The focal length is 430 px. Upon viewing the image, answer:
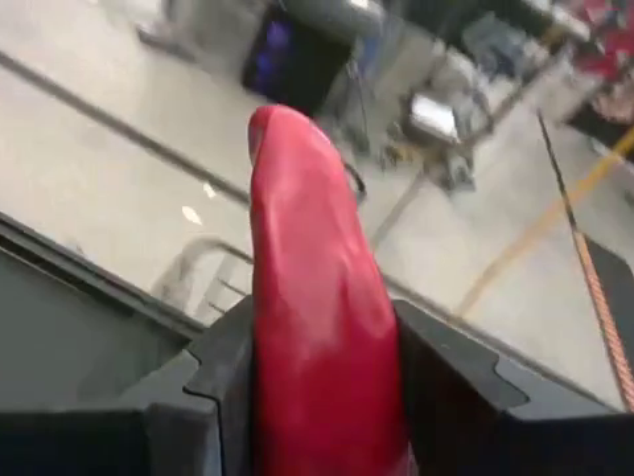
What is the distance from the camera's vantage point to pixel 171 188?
5.369ft

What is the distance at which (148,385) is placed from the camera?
0.06m

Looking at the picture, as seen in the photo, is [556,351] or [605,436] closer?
[605,436]

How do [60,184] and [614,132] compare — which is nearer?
[60,184]

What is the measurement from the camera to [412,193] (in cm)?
246.8

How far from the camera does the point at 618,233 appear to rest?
3561 mm

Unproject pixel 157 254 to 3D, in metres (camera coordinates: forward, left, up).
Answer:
(1.424, 0.540, -0.056)

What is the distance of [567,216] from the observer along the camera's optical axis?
129.91 inches

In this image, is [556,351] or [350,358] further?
[556,351]

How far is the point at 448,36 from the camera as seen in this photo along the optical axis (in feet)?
9.55

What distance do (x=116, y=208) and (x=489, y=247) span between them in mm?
1961

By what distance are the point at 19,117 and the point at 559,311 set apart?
2.70 metres

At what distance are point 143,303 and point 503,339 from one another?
77.87 inches

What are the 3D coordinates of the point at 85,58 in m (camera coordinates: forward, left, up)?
(1.873, 1.050, 0.810)

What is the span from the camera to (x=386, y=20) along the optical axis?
7.617 ft

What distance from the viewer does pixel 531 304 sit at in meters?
2.32

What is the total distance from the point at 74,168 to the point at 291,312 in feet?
5.43

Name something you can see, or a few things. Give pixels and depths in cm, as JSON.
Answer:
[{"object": "red chili", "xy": [315, 266], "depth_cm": 9.1}]
